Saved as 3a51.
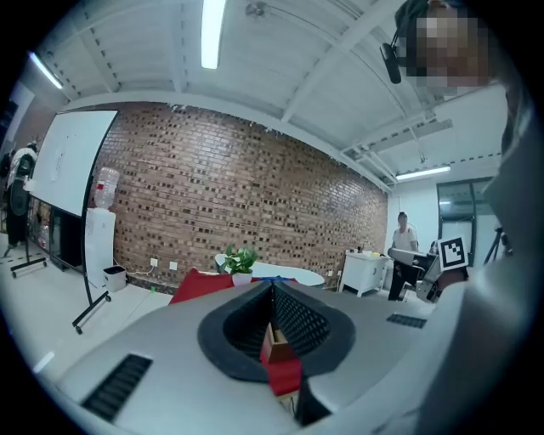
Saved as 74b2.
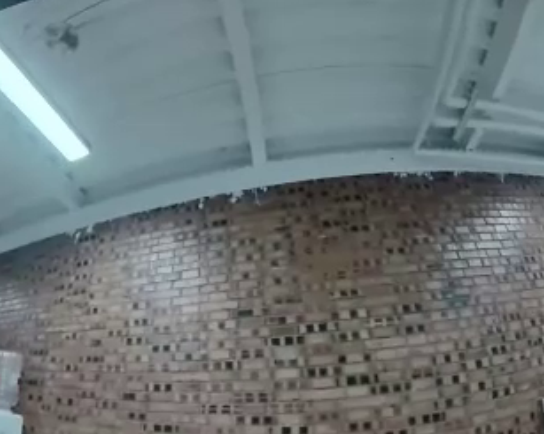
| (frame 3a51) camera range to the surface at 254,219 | 1.8 meters |
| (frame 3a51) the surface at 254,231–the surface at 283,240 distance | 0.5 meters |
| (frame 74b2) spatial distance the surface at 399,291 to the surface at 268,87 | 1.7 meters |
